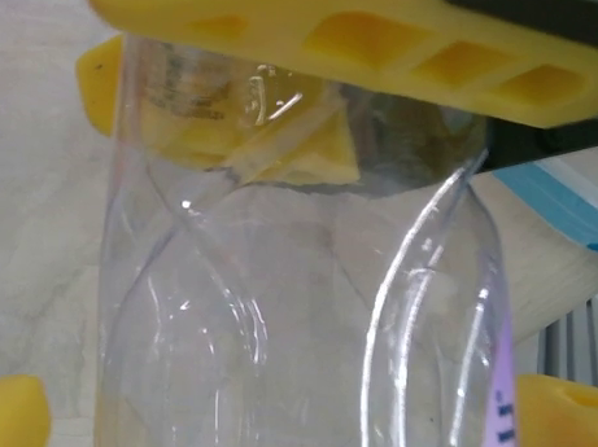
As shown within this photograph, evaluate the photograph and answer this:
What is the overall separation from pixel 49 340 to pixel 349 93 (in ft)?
0.905

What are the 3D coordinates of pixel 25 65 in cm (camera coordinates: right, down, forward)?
(-27.1, -15.7, 48.3)

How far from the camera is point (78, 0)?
0.620 metres

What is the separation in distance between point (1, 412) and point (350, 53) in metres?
0.076

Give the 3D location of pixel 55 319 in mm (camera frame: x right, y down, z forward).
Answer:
(-157, 62, 320)

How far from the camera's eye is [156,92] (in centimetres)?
9.7

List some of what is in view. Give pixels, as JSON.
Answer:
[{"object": "clear bottle", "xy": [289, 325]}]

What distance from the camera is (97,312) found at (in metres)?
0.337

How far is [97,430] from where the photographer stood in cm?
28.7

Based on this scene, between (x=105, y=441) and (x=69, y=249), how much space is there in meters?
0.142

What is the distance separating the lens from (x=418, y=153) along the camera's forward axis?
4.81 inches

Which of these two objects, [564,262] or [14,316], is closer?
[14,316]

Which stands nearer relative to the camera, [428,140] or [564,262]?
[428,140]

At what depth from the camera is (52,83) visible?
48.3 centimetres

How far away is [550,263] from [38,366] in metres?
0.366

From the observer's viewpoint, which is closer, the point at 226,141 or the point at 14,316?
the point at 226,141

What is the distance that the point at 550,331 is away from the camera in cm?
57.9

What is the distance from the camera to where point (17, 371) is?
0.288m
